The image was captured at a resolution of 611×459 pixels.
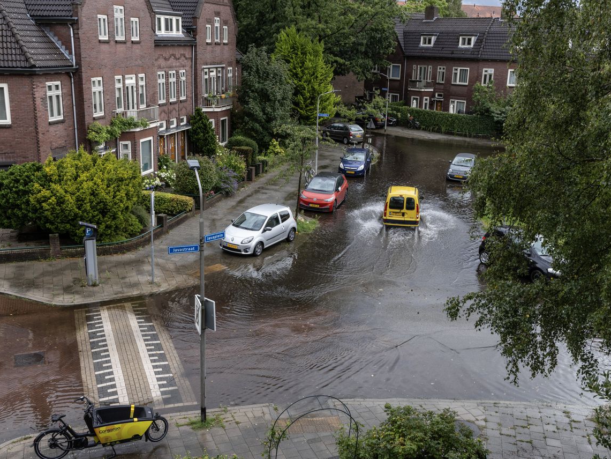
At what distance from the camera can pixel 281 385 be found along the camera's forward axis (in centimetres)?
1399

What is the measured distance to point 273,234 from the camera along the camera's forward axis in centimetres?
2314

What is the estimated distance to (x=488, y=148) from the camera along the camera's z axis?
158 ft

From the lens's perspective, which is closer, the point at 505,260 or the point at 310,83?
the point at 505,260

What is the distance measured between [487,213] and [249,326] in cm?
786

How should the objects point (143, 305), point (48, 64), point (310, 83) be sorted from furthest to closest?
point (310, 83)
point (48, 64)
point (143, 305)

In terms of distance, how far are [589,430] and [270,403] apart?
6655mm

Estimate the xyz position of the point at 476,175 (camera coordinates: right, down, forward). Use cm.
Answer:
(317, -101, 1124)

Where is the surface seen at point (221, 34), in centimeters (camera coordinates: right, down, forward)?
(-521, -1208, 3738)

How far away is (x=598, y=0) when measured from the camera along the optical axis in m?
9.49

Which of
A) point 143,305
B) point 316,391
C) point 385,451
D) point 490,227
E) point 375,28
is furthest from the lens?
point 375,28

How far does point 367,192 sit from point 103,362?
2095 centimetres

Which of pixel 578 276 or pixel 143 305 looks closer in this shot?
pixel 578 276

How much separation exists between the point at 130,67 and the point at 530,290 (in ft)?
76.8

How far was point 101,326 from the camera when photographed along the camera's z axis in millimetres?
16372

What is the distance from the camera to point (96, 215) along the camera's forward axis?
20665 millimetres

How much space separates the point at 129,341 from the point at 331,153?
29.7 meters

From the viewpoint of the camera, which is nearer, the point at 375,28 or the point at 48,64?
the point at 48,64

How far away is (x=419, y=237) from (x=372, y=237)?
6.57 feet

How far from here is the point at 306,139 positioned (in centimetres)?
2556

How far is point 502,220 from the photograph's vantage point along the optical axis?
11687 millimetres

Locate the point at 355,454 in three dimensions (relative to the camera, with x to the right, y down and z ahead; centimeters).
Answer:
(72, 327, 881)

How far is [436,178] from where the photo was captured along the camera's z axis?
37161 millimetres
